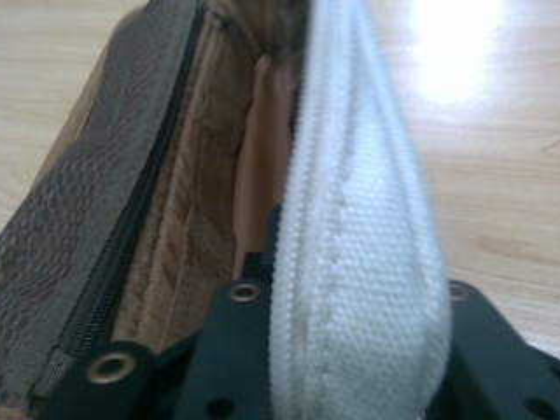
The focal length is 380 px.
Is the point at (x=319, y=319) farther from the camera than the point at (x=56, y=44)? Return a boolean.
false
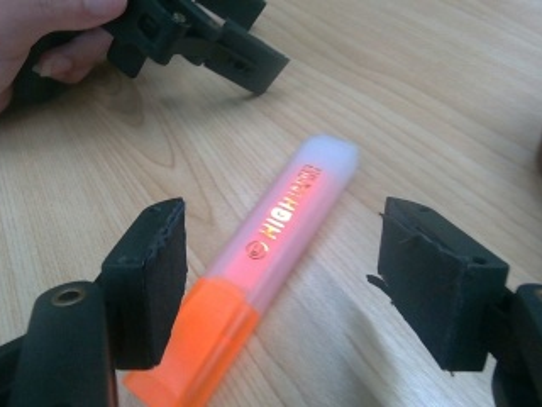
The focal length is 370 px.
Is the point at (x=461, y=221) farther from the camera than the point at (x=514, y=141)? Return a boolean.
false
